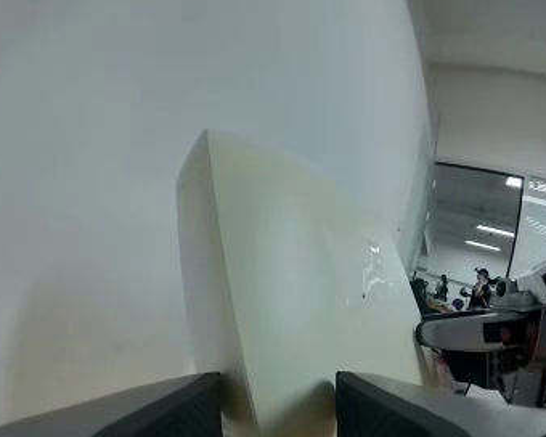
depth order the point at (116,272) vs the folder @ (277,312) - farther ... The point at (116,272)
further back: the point at (207,347) or the point at (262,102) ... The point at (262,102)
the point at (264,102) depth value ... 409mm
distance camera to the point at (386,190) ... 1101mm
